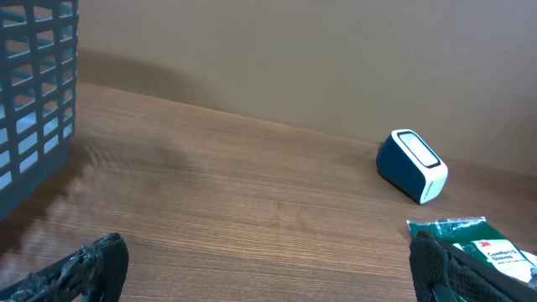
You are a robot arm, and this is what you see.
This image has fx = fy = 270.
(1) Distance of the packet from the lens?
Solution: 39.1 centimetres
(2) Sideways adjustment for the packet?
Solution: 29.0 centimetres to the right
